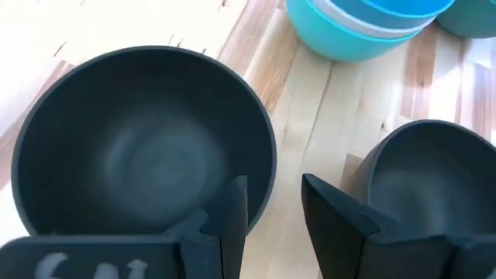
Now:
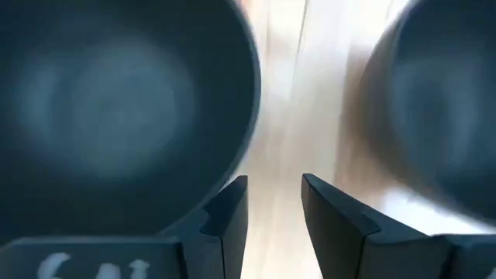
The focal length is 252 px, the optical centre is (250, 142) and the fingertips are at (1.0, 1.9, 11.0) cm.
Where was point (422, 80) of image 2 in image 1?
[402, 186]
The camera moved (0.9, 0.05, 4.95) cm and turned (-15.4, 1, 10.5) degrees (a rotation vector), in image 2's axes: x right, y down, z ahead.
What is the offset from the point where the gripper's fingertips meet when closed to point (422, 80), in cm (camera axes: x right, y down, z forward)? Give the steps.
In image 1: (402, 186)
Lens distortion: small
Corrected for the turn = (402, 186) rotated by (15.4, -1, -10.5) degrees = (396, 90)
Disparity in x = 396 − 422 = -26 px
Pixels from centre = 396 − 250 = 146 px
Depth = (focal length × move right − pixels from centre × move ahead) / disparity = (252 × 0.9 − 146 × 4.95) / (-26) = (226.8 − 722.7) / (-26) = -495.9 / (-26) = 19.1 cm
Right of the camera ≈ 13.2 cm
Down from the camera ≈ -4.7 cm
From the fingertips = (right, down, depth) − fingertips = (13.2, -4.7, 19.1) − (1.0, 1.9, 11.0) = (12.2, -6.6, 8.1) cm
Would the fingertips close on that exact spot? no
